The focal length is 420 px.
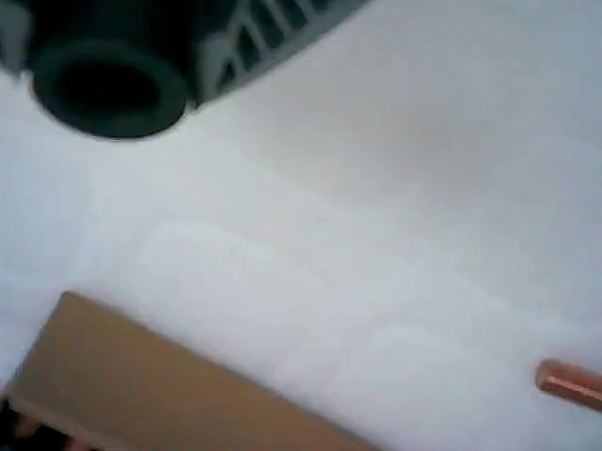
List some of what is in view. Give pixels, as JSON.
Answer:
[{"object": "black sleeve", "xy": [107, 89]}]

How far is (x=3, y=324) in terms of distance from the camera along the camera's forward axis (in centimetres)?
19.5
